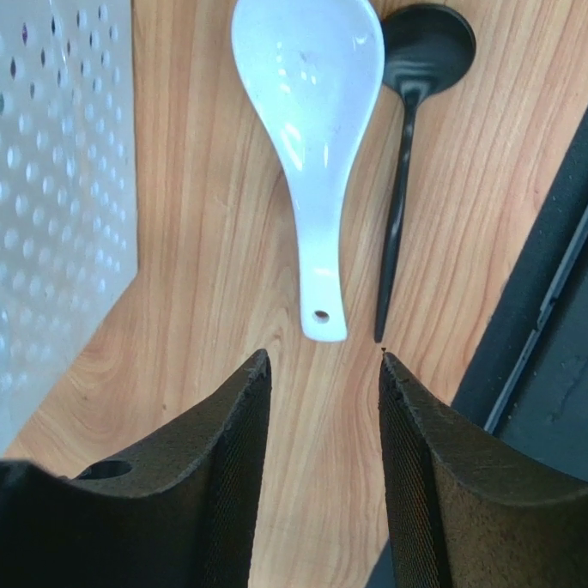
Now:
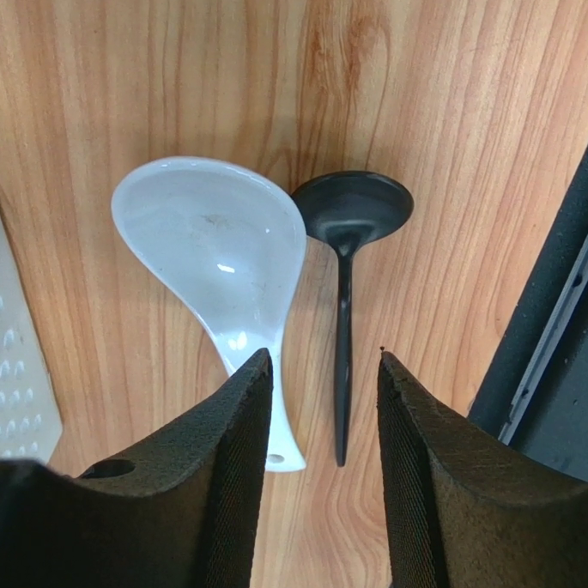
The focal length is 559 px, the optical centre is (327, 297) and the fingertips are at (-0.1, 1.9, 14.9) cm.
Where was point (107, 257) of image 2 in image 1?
[210, 93]
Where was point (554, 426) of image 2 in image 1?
[579, 317]
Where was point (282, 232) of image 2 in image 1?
[363, 69]
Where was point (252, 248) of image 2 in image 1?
[335, 86]
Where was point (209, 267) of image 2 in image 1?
[298, 97]
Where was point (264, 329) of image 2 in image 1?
[330, 179]
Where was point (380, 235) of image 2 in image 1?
[442, 89]
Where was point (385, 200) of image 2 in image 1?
[453, 51]
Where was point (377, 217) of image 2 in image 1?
[442, 69]
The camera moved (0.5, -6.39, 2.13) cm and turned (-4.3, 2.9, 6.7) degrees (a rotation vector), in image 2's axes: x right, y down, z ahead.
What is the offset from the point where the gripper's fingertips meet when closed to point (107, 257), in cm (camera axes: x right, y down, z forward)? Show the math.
Same point in image 1: (210, 93)
Lens distortion: small
Without the rotation = (210, 93) rotated by (4.3, -2.9, -6.7) degrees = (149, 59)
Disparity in y = 59 − 257 = -198 px
Pixels from centre = 59 − 297 = -238 px
Depth = (focal length × move down − pixels from centre × move ahead) / disparity = (559 × (-6.39) − (-238) × 2.13) / (-198) = (-3572.01 − (-506.94)) / (-198) = -3065.07 / (-198) = 15.5 cm
Right of the camera = (x − centre x) × depth / focal length = (107 − 327) × 15.5 / 559 = -6.1 cm
Down from the camera = (y − centre y) × depth / focal length = (257 − 297) × 15.5 / 559 = -1.1 cm
From the fingertips = (right, down, depth) − fingertips = (-6.1, -1.1, 15.5) − (-0.1, 1.9, 14.9) = (-6.0, -3.0, 0.6) cm
Is that point where the fingertips would close? no
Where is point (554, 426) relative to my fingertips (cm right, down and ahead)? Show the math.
Same point in image 1: (579, 317)
Lens distortion: small
Without the rotation = (579, 317) rotated by (4.3, -2.9, -6.7) degrees = (544, 248)
Disparity in y = 248 − 426 = -178 px
Pixels from centre = 248 − 297 = -49 px
Depth = (focal length × move down − pixels from centre × move ahead) / disparity = (559 × (-6.39) − (-49) × 2.13) / (-178) = (-3572.01 − (-104.37)) / (-178) = -3467.64 / (-178) = 19.5 cm
Right of the camera = (x − centre x) × depth / focal length = (554 − 327) × 19.5 / 559 = 7.9 cm
Down from the camera = (y − centre y) × depth / focal length = (426 − 297) × 19.5 / 559 = 4.5 cm
From the fingertips = (right, down, depth) − fingertips = (7.9, 4.5, 19.5) − (-0.1, 1.9, 14.9) = (8.0, 2.6, 4.6) cm
Is that point where the fingertips would close? no
